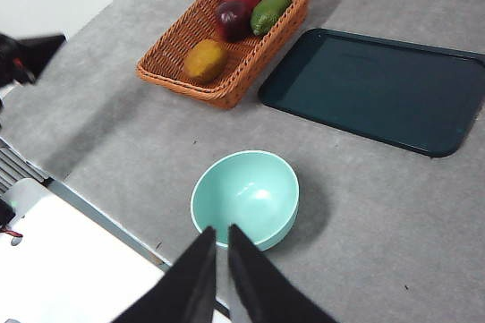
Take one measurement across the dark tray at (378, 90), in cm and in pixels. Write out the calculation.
True size ≈ 26.9 cm
Edge pixels: (286, 54), (479, 112)
Size in pixels = √((479 - 286)² + (112 - 54)²) = 202 px
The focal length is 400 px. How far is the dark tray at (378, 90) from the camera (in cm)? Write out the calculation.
Distance = focal length × true size / size in pixels = 400 × 26.9 / 202 = 53.3 cm
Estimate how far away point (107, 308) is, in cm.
46.4
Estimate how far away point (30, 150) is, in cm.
68.8
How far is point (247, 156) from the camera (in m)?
0.467
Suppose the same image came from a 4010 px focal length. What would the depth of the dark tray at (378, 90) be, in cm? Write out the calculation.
Distance = focal length × true size / size in pixels = 4010 × 26.9 / 202 = 534.0 cm
